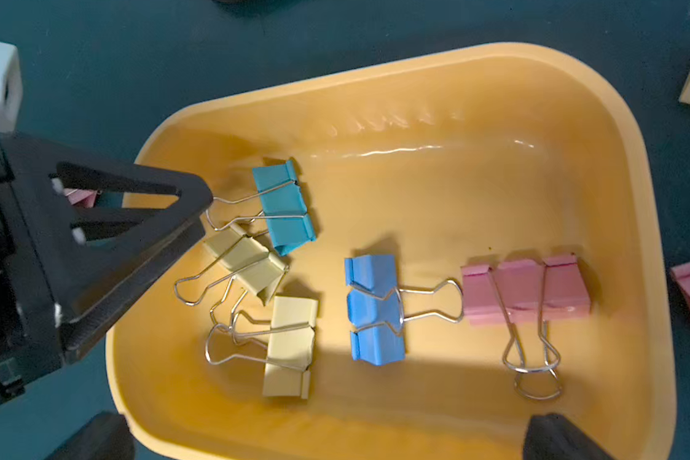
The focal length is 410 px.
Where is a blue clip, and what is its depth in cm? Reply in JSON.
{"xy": [284, 208], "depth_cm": 25.9}
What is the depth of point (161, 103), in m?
0.342
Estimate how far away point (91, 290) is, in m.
0.133
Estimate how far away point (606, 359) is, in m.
0.176
